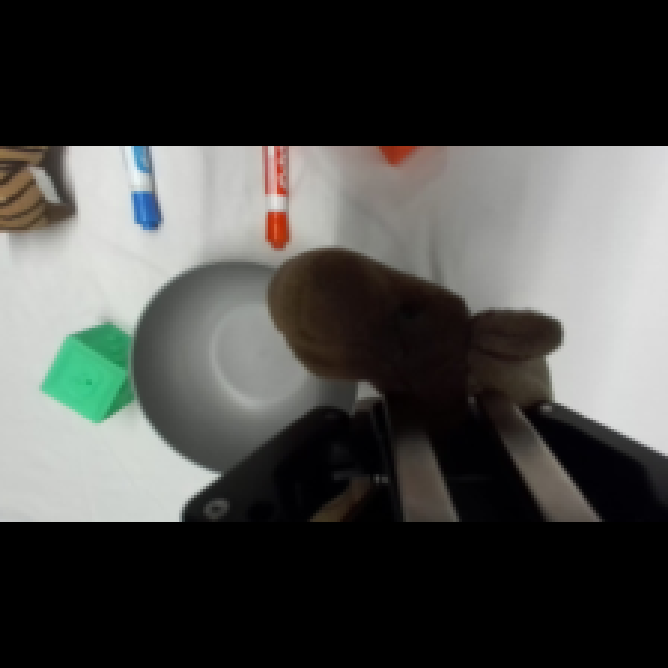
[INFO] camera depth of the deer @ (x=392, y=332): 0.117 m
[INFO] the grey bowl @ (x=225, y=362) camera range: 0.328 m
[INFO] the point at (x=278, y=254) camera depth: 0.309 m
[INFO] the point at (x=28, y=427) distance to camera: 0.356 m
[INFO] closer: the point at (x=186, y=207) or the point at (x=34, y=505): the point at (x=186, y=207)
